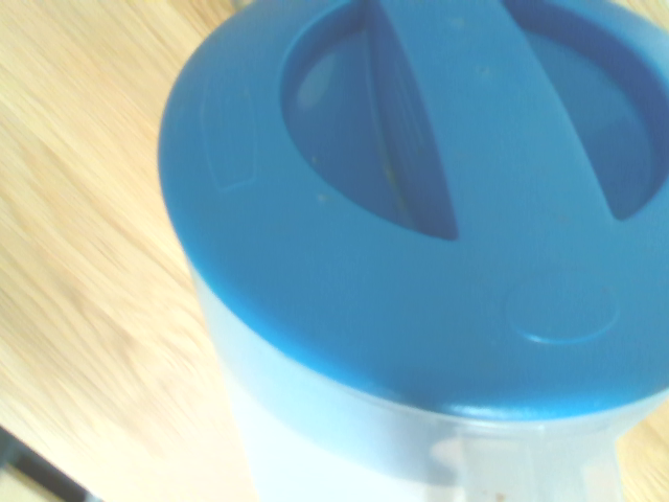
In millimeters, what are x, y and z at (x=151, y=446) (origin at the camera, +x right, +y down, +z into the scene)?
(-123, 134, 427)

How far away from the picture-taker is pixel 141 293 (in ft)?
1.294

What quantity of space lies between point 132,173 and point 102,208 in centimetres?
2.8

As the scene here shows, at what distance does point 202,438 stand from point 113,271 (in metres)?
0.130

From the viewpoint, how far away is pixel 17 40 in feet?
1.132

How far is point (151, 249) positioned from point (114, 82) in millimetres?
99

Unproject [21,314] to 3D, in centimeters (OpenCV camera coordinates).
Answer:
(-19.2, 4.2, 39.0)

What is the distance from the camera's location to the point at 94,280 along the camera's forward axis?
389mm

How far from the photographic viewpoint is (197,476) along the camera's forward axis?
0.439 meters

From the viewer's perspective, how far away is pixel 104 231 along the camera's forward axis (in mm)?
381

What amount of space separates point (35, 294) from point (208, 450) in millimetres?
152

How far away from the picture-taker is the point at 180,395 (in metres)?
0.418

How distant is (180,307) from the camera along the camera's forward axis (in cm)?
39.9

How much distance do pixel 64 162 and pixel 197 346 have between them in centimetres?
13.7

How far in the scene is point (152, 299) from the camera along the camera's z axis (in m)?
0.396

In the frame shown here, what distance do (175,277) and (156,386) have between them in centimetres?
7.6

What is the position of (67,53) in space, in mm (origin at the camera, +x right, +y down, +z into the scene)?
(-147, -105, 350)

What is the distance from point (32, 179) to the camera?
36.7 cm
